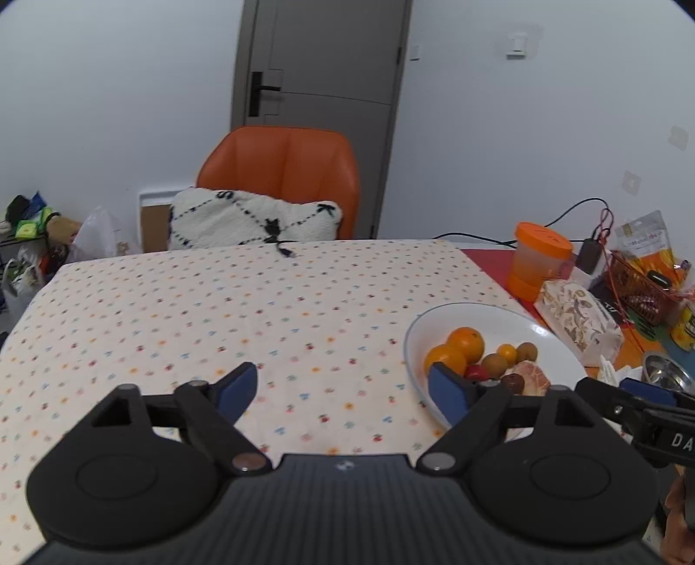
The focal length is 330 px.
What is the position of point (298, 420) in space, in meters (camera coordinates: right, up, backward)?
(-0.037, -0.103, -0.240)

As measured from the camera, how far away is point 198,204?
756 millimetres

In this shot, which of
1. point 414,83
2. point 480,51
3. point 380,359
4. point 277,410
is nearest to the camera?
point 277,410

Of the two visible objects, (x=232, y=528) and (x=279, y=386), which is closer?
(x=232, y=528)

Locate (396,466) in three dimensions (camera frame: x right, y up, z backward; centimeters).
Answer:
(1.0, -3.6, -5.8)

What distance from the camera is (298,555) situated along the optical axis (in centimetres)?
3.6

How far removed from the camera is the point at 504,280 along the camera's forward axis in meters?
0.499

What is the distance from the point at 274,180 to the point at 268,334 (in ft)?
2.243

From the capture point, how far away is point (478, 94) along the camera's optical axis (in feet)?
3.308

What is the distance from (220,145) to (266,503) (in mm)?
971

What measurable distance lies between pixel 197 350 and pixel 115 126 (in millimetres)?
1538

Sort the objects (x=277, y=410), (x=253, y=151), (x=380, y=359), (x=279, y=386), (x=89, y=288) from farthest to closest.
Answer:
(x=253, y=151), (x=89, y=288), (x=380, y=359), (x=279, y=386), (x=277, y=410)

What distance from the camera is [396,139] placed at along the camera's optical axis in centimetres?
162.2

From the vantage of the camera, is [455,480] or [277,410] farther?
[277,410]

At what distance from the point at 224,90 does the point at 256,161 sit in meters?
0.775

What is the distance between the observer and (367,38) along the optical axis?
1302 millimetres

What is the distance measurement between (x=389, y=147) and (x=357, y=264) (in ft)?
4.745

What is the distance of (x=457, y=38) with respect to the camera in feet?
3.356

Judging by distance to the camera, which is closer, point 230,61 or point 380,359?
point 380,359

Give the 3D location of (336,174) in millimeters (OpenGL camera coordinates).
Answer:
(-24, 312, -835)

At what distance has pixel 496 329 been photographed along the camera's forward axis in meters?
0.337

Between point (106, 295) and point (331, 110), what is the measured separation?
4.894ft

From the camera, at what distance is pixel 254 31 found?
3.686 feet
